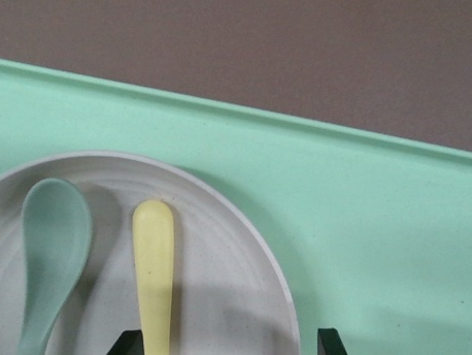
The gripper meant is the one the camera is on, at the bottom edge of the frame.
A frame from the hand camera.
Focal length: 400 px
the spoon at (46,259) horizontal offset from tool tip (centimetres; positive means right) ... -10.0
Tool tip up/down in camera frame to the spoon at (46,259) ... up
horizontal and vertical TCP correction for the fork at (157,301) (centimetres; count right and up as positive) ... -4.1, +0.1
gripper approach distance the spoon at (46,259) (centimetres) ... 5.0
